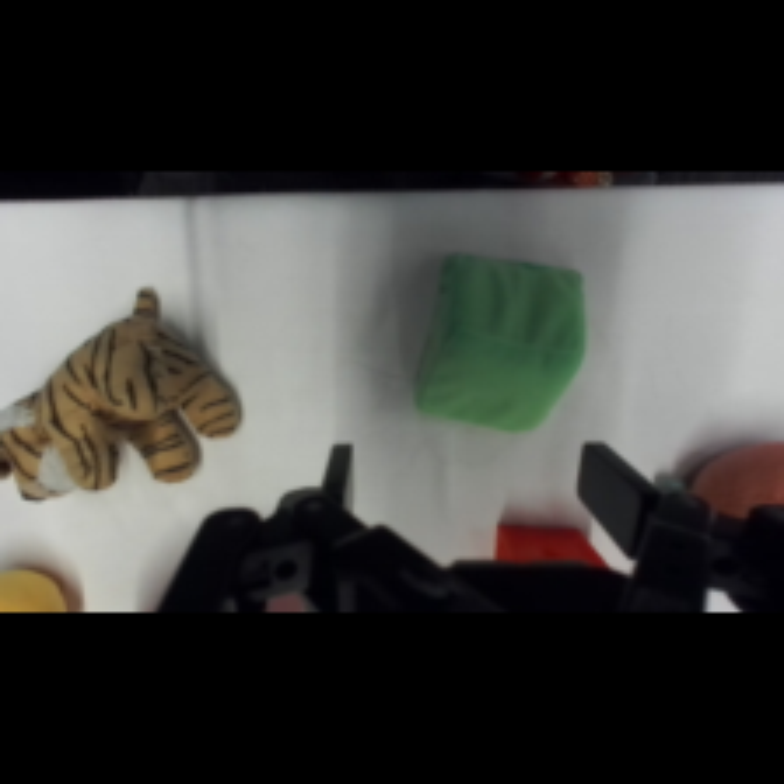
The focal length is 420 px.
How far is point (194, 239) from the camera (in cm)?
25.5
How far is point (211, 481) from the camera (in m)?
0.282
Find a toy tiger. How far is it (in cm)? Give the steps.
Location: (120, 411)
Edges: (30, 500), (196, 355)
Span in the image = sqrt((196 - 30)^2 + (500 - 355)^2) = 220 px
Actual span: about 12.1 cm
Depth = focal length * actual span / span in the image = 420 * 12.1 / 220 = 23.1 cm
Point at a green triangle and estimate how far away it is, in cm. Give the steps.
Location: (502, 341)
Edges: (488, 423), (519, 265)
Span in the image = sqrt((519 - 488)^2 + (423 - 265)^2) = 161 px
Actual span: about 9.1 cm
Depth = focal length * actual span / span in the image = 420 * 9.1 / 161 = 23.7 cm
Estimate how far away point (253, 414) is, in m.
0.273
